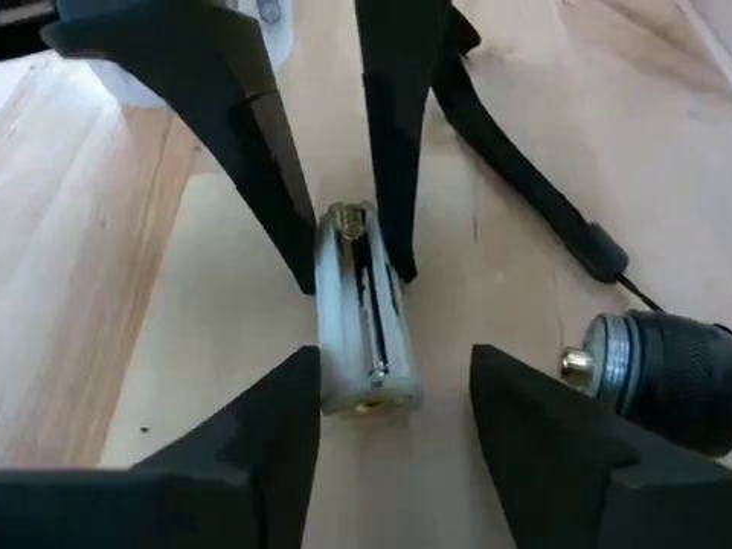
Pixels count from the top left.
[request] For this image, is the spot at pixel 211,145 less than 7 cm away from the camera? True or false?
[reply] false
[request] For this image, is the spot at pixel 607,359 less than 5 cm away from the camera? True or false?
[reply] false
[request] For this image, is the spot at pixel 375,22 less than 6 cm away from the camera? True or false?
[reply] false
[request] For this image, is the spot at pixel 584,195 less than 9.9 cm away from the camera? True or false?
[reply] false
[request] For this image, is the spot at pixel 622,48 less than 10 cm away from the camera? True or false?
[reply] false
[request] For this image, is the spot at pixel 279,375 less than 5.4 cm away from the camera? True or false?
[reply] false
